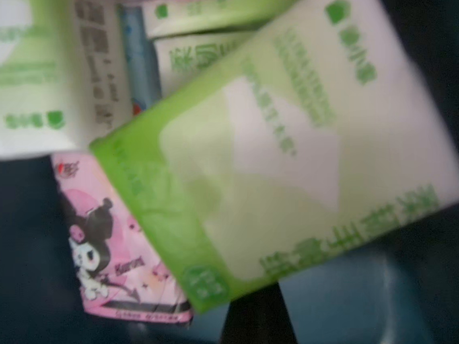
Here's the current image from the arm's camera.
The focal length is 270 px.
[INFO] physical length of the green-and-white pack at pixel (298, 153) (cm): 6.6
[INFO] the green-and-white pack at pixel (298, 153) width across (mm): 45
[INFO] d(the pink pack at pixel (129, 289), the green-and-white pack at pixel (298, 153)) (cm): 9.2
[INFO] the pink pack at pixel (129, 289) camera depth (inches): 4.1
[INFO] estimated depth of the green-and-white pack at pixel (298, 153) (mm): 55
